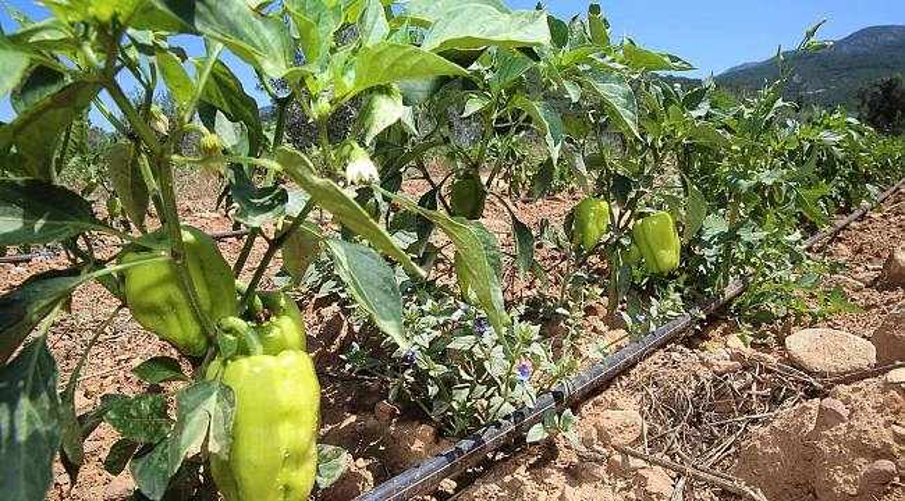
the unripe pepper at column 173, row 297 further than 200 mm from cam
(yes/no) yes
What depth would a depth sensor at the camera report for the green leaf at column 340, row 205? Looks like 452 mm.
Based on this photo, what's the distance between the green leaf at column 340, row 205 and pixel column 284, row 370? Approximately 163 mm.
